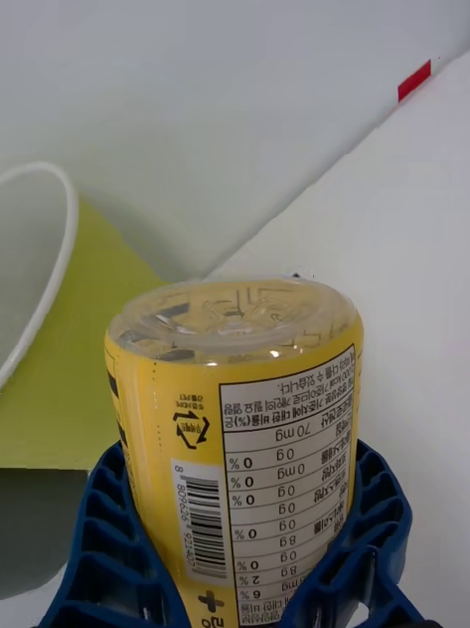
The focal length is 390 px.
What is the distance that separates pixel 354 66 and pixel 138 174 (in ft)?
0.794

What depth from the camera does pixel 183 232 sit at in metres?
0.417

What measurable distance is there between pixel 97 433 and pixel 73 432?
19mm

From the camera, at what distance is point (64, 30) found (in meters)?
0.264

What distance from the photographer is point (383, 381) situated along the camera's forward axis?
0.318 meters

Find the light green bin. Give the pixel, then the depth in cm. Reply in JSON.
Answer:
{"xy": [65, 393], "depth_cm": 20.9}

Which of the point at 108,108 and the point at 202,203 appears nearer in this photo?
the point at 108,108

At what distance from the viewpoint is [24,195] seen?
28.7cm

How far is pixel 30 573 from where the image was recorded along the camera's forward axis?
35.7cm

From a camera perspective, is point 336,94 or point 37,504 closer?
point 37,504

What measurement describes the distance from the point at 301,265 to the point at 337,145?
15.0 centimetres

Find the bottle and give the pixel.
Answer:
[243,414]

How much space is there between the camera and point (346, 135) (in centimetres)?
43.9

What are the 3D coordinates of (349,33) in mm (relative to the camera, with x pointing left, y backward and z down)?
(-107, -365, -263)

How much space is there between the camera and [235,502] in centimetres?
8.3

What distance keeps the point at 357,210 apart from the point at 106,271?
28.3 centimetres

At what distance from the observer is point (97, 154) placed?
0.326 m

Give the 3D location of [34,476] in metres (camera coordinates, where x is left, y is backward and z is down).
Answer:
(0.184, -0.352, 0.149)

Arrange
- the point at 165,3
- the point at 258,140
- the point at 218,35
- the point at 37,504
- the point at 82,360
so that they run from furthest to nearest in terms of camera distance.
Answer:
the point at 258,140 > the point at 37,504 > the point at 218,35 > the point at 165,3 > the point at 82,360
